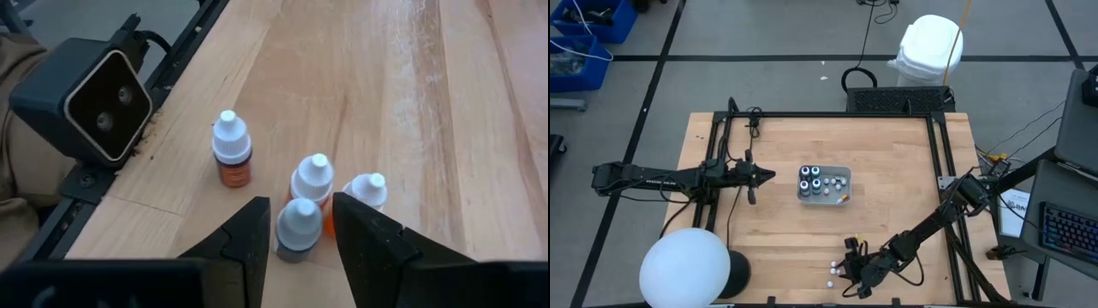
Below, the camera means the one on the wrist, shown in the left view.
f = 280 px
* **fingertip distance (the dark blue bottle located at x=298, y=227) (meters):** 0.013
